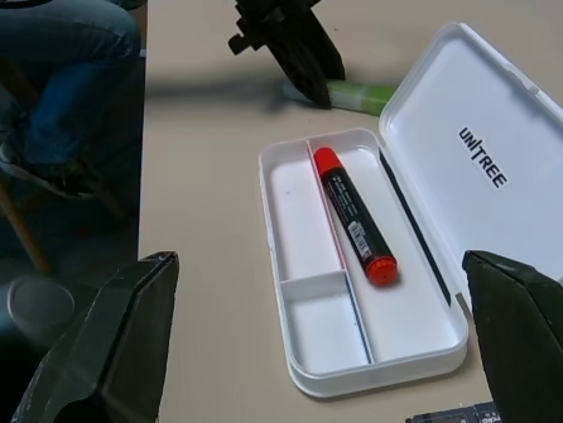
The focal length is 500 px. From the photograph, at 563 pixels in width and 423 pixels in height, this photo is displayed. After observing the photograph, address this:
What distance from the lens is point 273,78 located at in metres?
0.476

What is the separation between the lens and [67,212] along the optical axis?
5.035 feet

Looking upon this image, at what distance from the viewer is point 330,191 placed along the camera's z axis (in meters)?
0.322

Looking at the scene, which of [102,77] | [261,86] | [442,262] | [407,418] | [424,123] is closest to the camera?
[407,418]

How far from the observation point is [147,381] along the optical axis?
0.095 m

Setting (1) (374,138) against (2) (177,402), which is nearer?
(2) (177,402)

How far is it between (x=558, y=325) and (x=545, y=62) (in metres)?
0.416

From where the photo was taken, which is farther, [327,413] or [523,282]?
[327,413]

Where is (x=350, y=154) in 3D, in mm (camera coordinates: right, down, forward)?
(49, -41, 363)

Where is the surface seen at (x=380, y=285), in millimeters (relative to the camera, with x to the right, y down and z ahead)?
(54, 41, 270)

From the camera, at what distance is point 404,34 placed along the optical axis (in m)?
0.513

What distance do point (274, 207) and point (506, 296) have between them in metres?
0.238

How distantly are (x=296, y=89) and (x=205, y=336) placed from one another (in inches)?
9.88

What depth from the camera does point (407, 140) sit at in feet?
1.107

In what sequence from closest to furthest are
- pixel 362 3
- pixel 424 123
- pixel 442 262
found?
pixel 442 262 → pixel 424 123 → pixel 362 3

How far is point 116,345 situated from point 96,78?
114.8 centimetres

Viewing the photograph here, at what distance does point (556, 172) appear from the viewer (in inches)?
8.85

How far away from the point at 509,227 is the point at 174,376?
0.584ft

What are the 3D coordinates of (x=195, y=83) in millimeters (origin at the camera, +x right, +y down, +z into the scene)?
(-84, -123, 490)

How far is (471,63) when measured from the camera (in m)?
0.304

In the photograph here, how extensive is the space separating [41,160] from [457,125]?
1181mm

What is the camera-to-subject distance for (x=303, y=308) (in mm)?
264

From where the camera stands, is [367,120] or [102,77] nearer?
[367,120]
